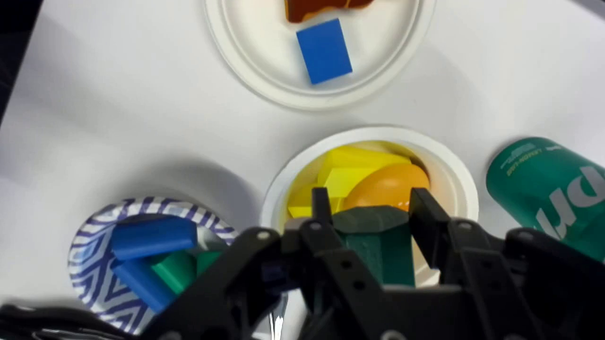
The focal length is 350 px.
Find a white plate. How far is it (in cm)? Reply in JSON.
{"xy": [385, 27], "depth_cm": 25.2}
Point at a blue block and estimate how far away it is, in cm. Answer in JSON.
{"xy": [320, 38], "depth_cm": 24.0}
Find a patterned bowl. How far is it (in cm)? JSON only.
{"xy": [110, 299], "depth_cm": 29.8}
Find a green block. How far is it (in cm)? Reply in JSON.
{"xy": [173, 266], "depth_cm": 29.4}
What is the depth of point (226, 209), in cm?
31.1
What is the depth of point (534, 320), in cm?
7.4
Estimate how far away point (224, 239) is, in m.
0.274
